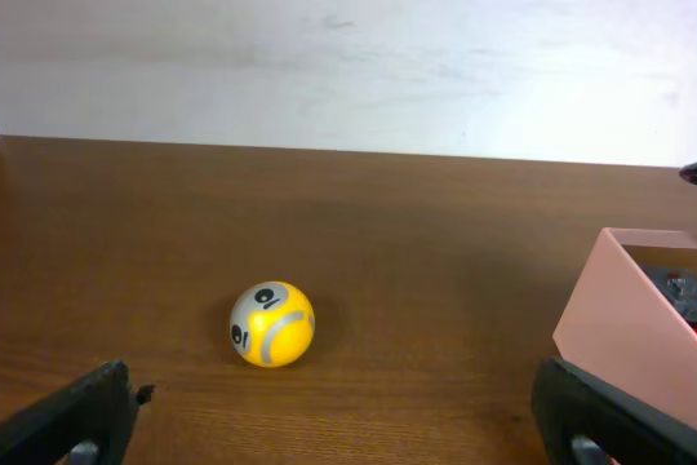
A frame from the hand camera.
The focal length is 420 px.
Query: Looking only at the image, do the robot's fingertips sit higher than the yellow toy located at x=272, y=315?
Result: No.
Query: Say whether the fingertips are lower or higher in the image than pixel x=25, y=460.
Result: Higher.
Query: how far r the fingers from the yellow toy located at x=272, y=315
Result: About 18.5 cm.
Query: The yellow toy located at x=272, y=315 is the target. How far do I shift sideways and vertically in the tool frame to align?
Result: 4.3 cm to the left, 9.6 cm down.
